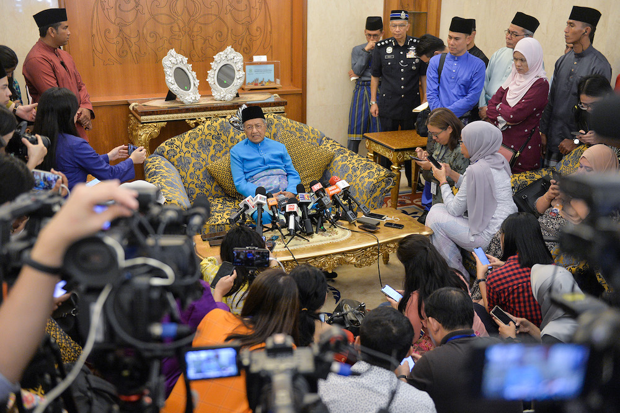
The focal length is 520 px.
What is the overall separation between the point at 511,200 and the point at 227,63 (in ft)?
9.23

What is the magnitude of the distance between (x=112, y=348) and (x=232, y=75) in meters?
4.28

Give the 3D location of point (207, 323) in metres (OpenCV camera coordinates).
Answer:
(-0.31, 0.35, 1.56)

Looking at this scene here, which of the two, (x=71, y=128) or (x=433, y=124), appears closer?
(x=71, y=128)

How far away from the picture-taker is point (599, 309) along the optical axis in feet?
2.61

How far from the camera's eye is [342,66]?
19.1ft

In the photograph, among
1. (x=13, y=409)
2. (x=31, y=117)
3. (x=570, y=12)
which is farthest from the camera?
(x=570, y=12)

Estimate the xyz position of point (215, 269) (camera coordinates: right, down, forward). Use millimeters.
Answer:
(-435, 289, 2375)

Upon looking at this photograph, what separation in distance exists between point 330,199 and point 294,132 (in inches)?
53.8

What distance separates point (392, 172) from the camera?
155 inches

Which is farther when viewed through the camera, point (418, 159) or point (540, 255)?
point (418, 159)

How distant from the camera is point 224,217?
358cm

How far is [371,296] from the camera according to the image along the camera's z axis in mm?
3383

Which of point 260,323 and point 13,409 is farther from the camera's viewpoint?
point 260,323

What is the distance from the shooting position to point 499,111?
4.09 m

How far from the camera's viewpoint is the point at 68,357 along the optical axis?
1717 millimetres

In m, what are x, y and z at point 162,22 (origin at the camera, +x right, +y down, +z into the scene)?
(-1.43, -1.78, 4.99)

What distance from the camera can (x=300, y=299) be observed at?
1.95 meters

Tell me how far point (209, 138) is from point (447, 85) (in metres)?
2.13

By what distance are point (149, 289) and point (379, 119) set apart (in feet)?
16.2

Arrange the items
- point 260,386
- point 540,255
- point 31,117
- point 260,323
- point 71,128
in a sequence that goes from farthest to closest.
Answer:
point 31,117
point 71,128
point 540,255
point 260,323
point 260,386

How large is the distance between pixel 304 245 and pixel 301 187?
394mm

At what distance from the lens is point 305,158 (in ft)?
13.9
